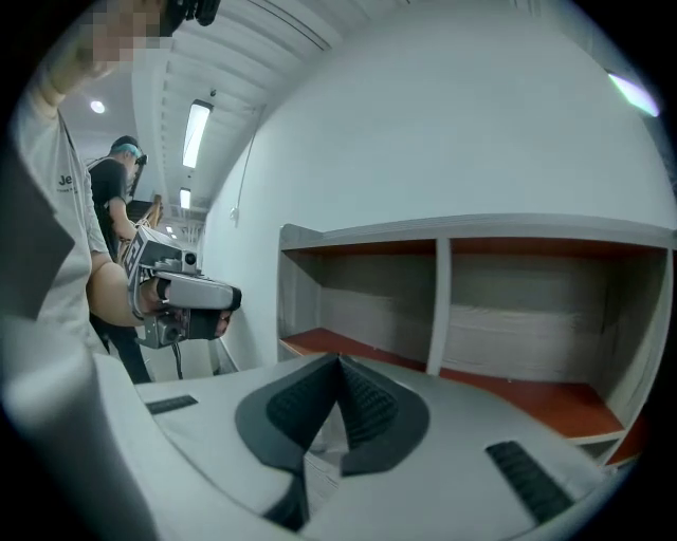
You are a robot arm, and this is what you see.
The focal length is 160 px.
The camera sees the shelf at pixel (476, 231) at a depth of 12.3 cm.
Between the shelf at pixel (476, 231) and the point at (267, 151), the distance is 113.7 cm.
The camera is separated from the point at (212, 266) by 185.2 cm.
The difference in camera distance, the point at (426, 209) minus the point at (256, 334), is -48.8 cm.
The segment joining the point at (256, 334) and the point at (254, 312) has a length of 12.0 cm.
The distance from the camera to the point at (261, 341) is 71.0 cm.
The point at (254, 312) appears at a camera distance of 76.6 cm.
